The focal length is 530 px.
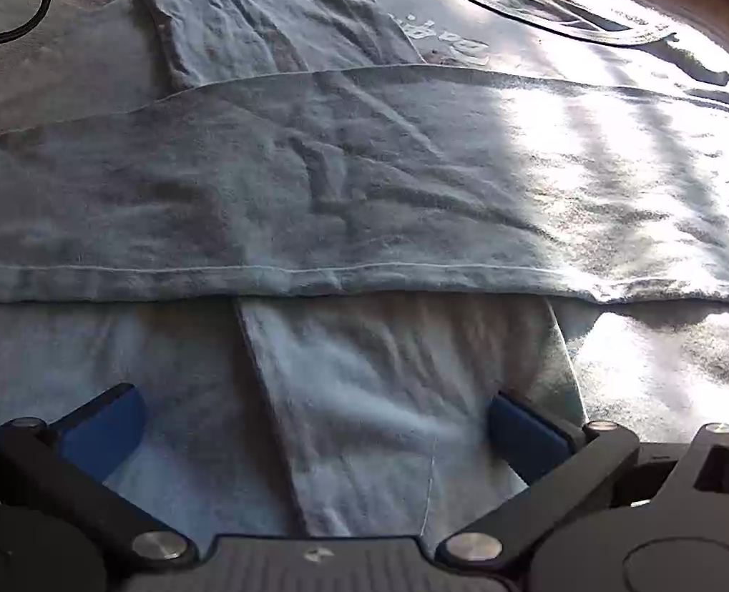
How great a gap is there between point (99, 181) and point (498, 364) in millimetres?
154

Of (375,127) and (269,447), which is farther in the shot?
(375,127)

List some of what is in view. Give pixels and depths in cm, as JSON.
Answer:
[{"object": "sleeve folded inward", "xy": [258, 14], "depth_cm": 24.5}, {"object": "light blue T-shirt", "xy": [264, 177], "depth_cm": 18.1}]

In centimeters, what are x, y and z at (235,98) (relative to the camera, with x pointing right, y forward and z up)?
(-5.2, 20.2, 8.0)

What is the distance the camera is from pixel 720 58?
316mm

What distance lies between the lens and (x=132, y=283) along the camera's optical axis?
15.7cm

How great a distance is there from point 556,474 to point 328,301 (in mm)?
94

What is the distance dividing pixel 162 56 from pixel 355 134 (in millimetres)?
111

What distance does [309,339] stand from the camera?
0.499 feet

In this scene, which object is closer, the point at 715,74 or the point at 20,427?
the point at 20,427

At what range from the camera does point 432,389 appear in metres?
0.147

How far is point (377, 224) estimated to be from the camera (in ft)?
0.571

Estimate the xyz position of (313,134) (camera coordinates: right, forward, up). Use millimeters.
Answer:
(-19, 194, 61)

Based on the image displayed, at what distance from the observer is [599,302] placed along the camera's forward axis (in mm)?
168

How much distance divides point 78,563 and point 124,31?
268mm

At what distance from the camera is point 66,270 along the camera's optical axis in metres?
0.156

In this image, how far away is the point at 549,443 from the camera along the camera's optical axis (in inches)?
4.30
